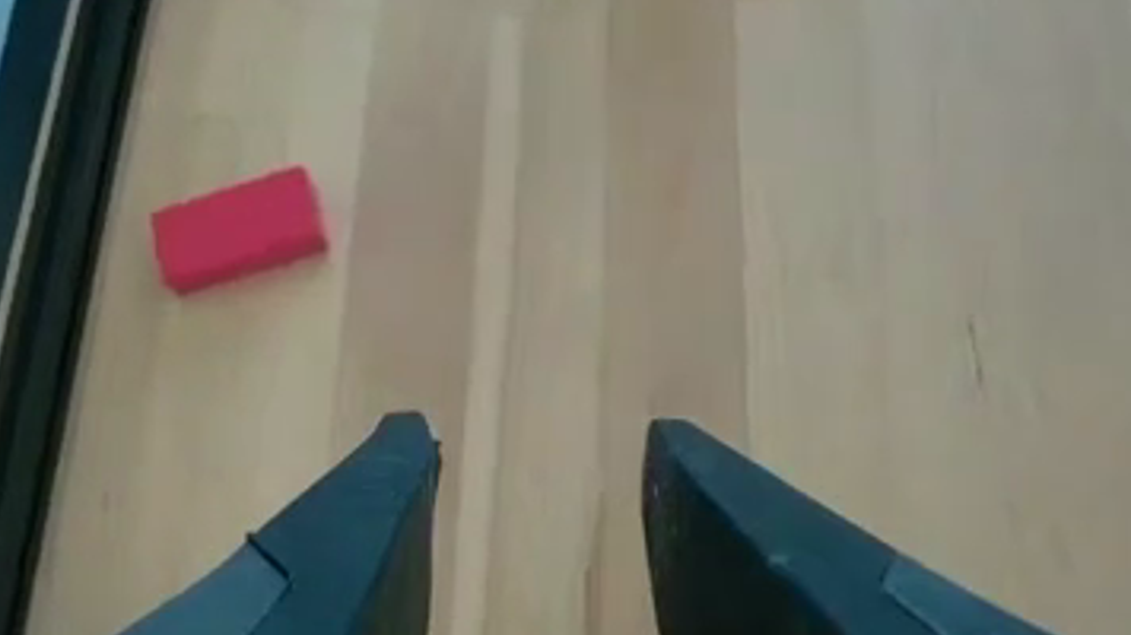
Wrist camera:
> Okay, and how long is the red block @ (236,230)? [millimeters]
Roughly 63 mm
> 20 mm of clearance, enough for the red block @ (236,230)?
No
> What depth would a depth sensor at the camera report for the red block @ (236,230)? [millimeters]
Roughly 378 mm
